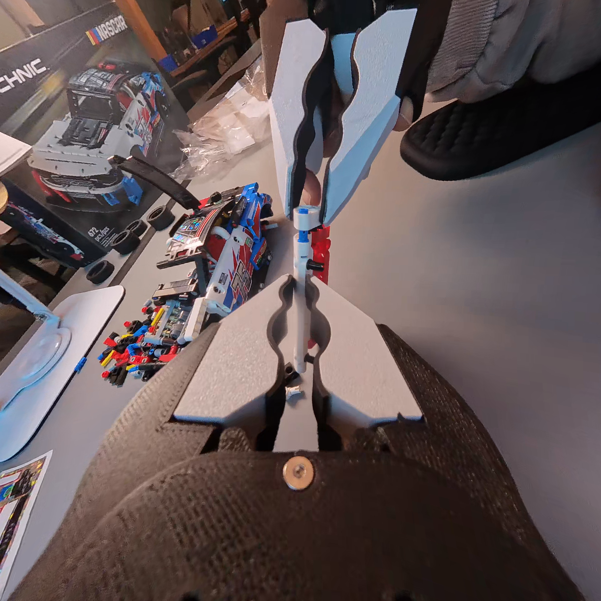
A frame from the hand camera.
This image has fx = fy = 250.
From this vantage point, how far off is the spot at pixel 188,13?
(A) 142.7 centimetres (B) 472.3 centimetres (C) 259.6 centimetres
(C) 259.6 centimetres
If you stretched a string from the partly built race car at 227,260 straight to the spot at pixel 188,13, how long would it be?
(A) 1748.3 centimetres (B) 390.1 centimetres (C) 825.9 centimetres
(B) 390.1 centimetres
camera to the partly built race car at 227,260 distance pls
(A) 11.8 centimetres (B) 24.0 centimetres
(B) 24.0 centimetres
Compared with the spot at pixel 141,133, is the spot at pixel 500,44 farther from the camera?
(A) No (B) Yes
(A) No
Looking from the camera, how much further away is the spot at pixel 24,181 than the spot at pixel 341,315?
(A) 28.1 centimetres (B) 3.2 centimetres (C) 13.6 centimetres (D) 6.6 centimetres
(A) 28.1 centimetres
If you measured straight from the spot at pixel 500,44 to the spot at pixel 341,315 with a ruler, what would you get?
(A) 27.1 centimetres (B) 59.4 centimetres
(A) 27.1 centimetres
